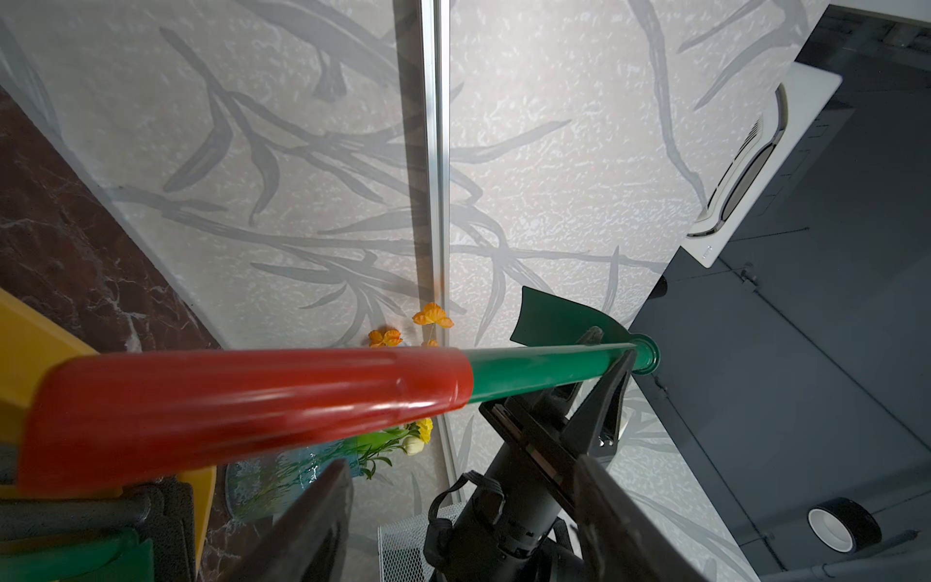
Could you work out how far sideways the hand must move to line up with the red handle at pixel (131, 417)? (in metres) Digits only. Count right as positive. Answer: -0.070
